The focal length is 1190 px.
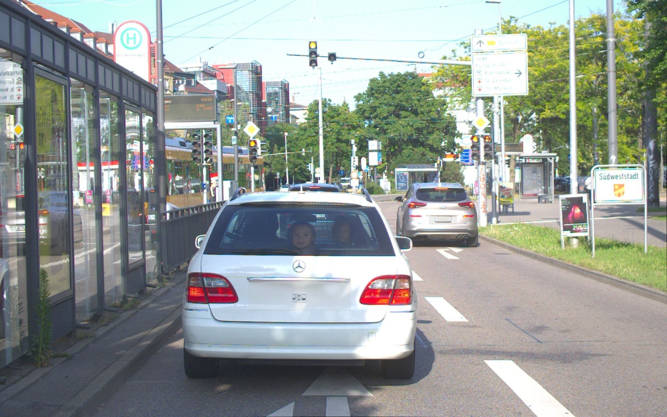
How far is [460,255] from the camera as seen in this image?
26.2 m

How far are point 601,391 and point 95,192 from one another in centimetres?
498

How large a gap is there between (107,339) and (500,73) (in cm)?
2854

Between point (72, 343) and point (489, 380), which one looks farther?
point (72, 343)

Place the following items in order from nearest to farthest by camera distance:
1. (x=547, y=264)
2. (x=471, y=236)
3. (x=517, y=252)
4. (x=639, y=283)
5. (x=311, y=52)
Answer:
(x=639, y=283) < (x=547, y=264) < (x=517, y=252) < (x=471, y=236) < (x=311, y=52)

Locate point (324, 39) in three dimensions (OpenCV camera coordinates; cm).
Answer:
(-21, -523, 3812)

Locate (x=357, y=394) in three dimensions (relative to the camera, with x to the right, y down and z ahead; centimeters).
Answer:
(20, 139, 873)

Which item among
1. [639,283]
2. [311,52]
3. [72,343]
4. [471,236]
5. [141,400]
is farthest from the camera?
[311,52]

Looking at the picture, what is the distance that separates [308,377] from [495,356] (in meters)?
2.70

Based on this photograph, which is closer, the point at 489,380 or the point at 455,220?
the point at 489,380

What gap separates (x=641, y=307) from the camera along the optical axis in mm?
15439

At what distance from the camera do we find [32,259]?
8.83 metres

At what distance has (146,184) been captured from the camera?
13931 millimetres

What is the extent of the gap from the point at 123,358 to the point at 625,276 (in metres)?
11.3

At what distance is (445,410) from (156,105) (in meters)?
7.81

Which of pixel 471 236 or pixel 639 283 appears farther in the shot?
pixel 471 236

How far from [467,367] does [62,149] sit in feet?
12.6

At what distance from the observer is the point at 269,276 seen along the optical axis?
8.14 metres

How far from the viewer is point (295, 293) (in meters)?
8.20

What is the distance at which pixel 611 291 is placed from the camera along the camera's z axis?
17.8 metres

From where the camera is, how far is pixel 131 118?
12.9 metres

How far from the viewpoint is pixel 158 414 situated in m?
7.97

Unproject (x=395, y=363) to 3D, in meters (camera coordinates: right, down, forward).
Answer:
(0.44, 1.09, 8.18)
